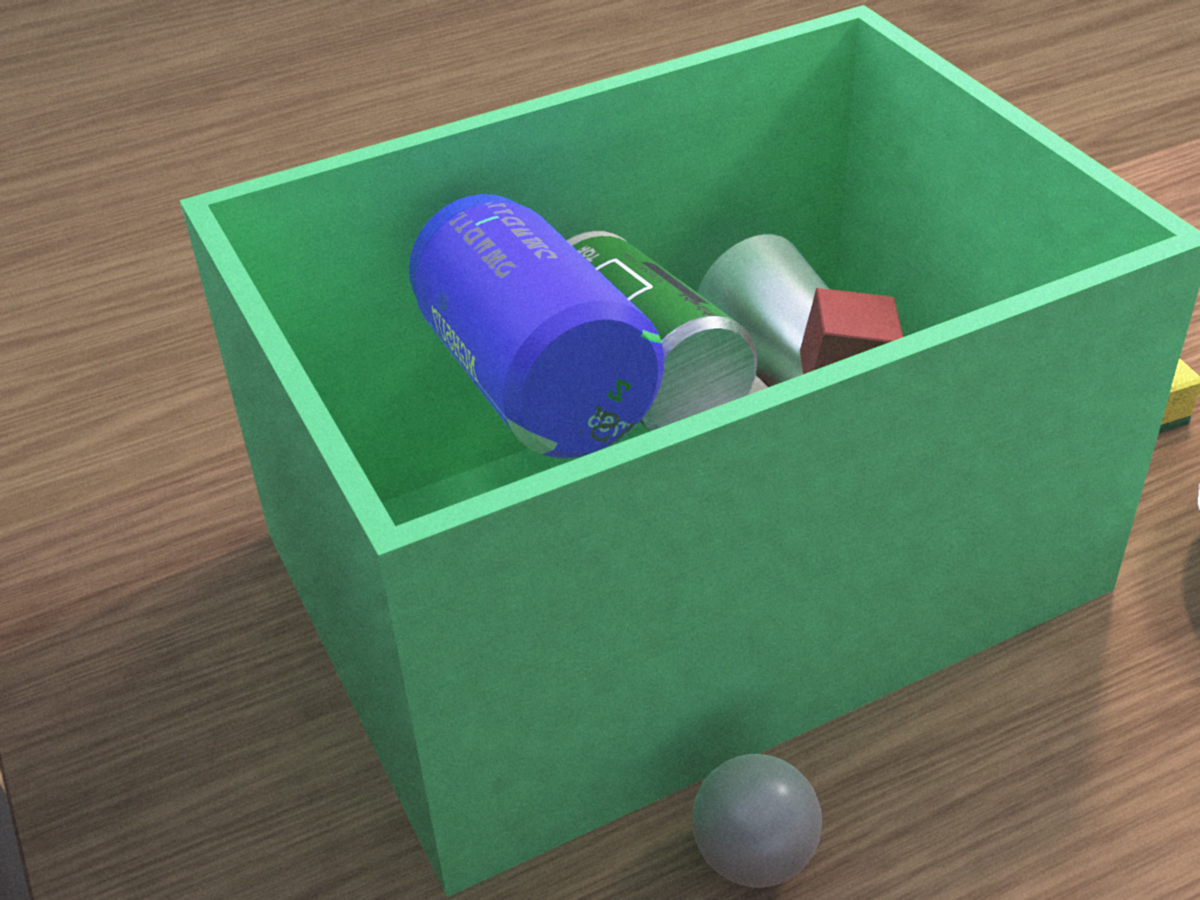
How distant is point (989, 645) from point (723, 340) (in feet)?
0.70

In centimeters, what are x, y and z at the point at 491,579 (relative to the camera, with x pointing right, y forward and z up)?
(-4.0, 55.2, -4.8)

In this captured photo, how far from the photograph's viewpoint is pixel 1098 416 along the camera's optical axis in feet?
2.22

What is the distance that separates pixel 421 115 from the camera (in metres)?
2.71

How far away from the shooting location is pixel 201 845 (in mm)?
690

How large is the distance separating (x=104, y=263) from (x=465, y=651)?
2.01m

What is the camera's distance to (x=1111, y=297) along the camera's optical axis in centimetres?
62.7

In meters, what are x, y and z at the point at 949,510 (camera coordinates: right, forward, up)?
(0.156, 0.667, -0.027)

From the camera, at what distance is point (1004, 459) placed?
0.66 m

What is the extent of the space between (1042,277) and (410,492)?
36.5cm

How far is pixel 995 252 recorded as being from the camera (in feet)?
2.50

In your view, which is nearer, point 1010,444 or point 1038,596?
point 1010,444

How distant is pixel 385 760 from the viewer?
702 millimetres

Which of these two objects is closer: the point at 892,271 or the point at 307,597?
the point at 307,597

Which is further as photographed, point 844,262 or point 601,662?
point 844,262

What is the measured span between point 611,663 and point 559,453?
98mm

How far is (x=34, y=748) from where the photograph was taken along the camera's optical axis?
28.95 inches
